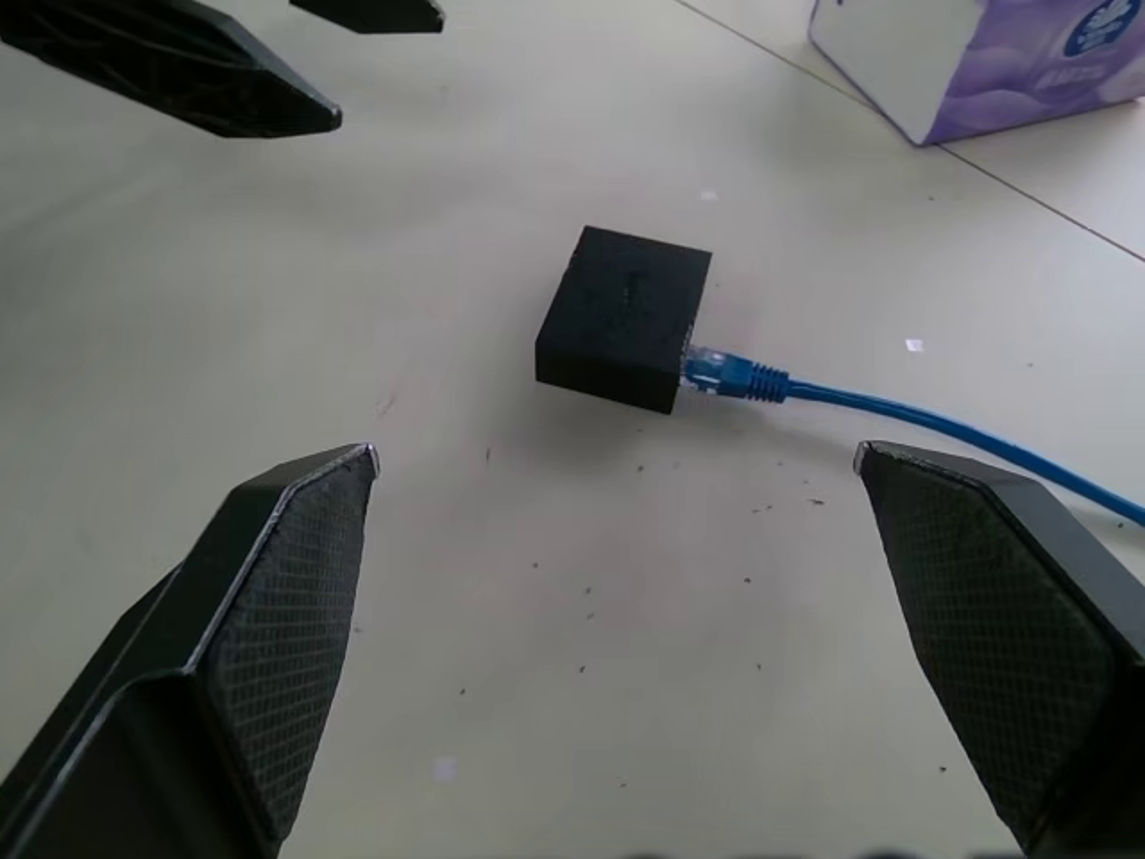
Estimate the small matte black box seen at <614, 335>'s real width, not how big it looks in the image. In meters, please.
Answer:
around 0.041 m
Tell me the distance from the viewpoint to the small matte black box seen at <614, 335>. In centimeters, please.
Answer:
around 20.1 cm
